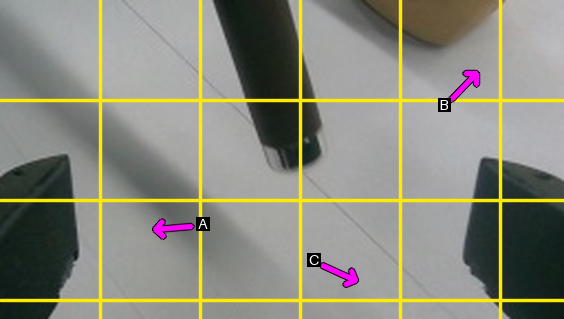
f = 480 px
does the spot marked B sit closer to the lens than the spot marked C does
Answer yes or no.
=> no
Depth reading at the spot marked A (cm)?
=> 19.6 centimetres
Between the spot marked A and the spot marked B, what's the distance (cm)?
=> 18.1 centimetres
